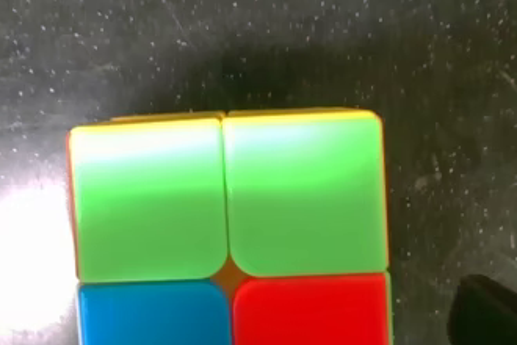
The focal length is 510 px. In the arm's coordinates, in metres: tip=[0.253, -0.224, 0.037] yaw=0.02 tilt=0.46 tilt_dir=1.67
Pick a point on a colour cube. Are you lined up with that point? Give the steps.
Colour cube: pixel (229, 250)
Spot straight below the gripper: (208, 278)
Offset right in the picture ≈ 0.003 m
Offset up in the picture ≈ 0.011 m
Picture right, in the arm's axes = (cos(yaw), sin(yaw)) = (cos(0.02), sin(0.02)) = (1.000, 0.020)
Picture up, in the arm's axes = (-sin(yaw), cos(yaw)) = (-0.020, 1.000)
Move = offset right * picture right + offset up * picture up = 0.003 * (1.000, 0.020) + 0.011 * (-0.020, 1.000) = (0.003, 0.011) m
New position = tip + move = (0.253, -0.224) + (0.003, 0.011) = (0.256, -0.213) m
Length of the move = sqrt(0.003^2 + 0.011^2) = 0.011 m
Lined up (within 0.02 m)? 0.011 < 0.02, so yes
